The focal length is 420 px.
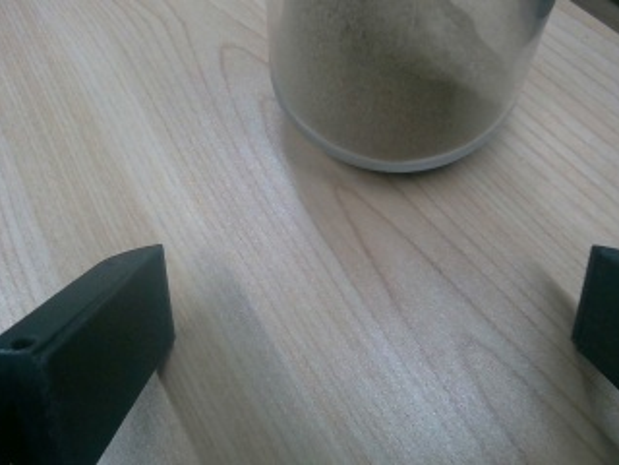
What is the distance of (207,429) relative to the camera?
8.2cm

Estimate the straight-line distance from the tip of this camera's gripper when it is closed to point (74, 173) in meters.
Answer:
0.08

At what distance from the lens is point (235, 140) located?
0.11 metres

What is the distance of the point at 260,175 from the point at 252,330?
0.131 ft

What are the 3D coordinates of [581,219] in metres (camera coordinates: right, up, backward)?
(0.066, 0.003, -0.098)

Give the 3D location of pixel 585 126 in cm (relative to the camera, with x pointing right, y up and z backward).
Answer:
(7.6, 2.9, -11.0)

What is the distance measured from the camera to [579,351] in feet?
0.27

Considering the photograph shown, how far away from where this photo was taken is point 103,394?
0.201 ft

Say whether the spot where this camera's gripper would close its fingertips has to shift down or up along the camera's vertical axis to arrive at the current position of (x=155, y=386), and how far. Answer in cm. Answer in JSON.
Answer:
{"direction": "down", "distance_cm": 2.4}

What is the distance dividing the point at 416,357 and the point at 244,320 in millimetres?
37

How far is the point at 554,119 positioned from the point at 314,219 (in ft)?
0.24

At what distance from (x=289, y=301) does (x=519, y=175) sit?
2.61 inches

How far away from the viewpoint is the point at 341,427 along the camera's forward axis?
81 millimetres

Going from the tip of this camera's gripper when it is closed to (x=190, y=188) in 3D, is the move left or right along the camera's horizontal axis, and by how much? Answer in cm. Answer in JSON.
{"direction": "left", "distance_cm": 4.5}

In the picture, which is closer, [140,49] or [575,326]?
[575,326]

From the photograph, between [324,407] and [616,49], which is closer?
[324,407]

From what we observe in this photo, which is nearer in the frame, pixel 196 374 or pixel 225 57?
pixel 196 374

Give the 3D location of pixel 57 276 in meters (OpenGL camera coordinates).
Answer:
(-0.057, -0.010, -0.099)

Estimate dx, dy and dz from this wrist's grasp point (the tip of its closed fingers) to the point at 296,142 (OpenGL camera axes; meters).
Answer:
(-0.019, 0.030, -0.001)

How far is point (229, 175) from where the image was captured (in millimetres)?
109

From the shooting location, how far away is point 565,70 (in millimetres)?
120

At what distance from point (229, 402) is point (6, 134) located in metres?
0.10

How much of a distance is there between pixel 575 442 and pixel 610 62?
0.355ft

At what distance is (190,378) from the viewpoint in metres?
0.09

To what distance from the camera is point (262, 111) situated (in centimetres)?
11.8
